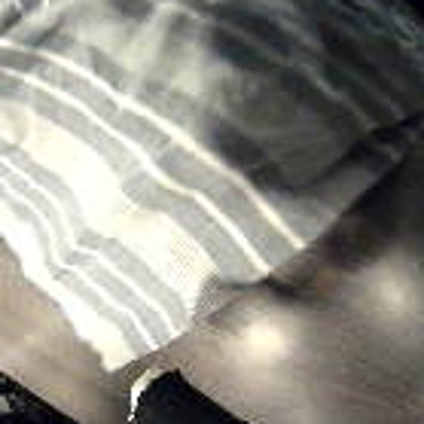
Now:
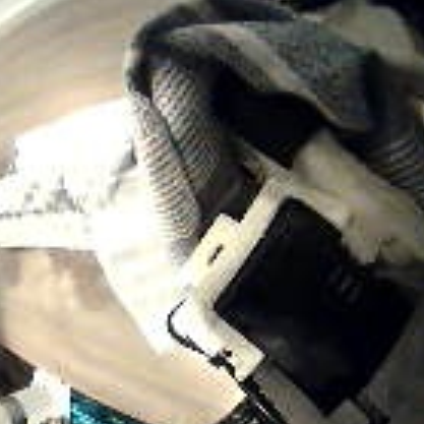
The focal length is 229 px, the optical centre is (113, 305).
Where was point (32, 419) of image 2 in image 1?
out of view
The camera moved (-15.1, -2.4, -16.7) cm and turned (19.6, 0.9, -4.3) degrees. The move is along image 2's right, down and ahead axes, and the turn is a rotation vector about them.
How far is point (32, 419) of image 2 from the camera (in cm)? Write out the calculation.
Match in image 1: out of view, so can't triangulate
Depth ~ 47.7 cm
